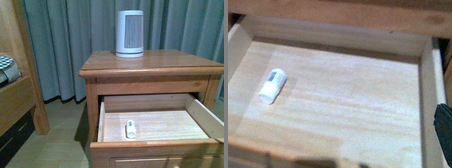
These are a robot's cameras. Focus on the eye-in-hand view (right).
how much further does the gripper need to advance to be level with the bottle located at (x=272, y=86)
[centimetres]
roughly 28.3 centimeters
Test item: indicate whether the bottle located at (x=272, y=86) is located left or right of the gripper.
left
